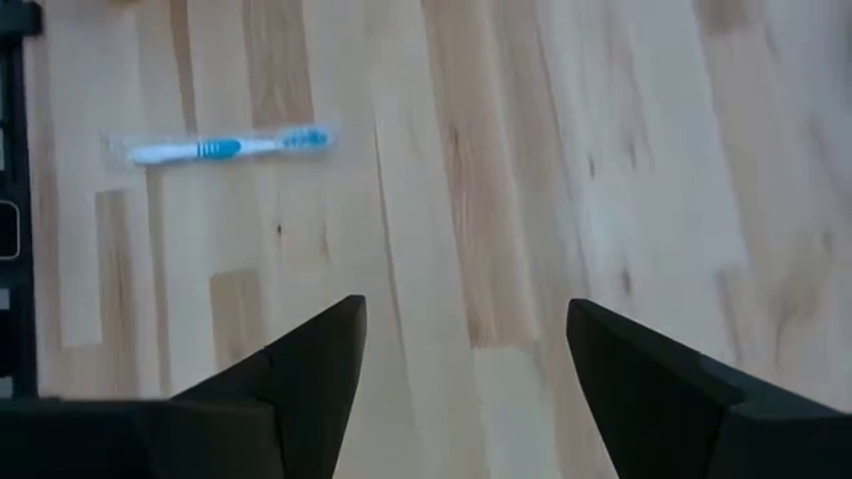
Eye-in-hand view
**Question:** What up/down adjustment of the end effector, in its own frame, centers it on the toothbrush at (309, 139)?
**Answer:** up: 0.018m

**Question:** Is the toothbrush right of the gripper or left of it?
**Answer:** left

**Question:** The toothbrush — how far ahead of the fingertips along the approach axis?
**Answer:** 0.209m

